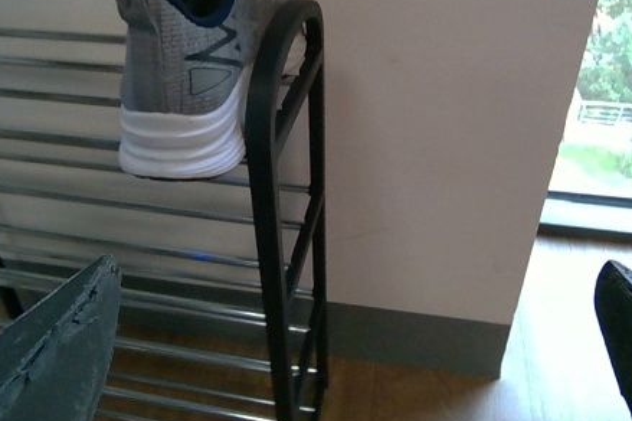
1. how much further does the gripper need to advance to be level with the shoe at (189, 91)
Still 0.225m.
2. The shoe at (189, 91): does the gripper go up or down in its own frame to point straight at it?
Go down.
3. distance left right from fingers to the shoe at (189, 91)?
0.078m to the left, more or less.
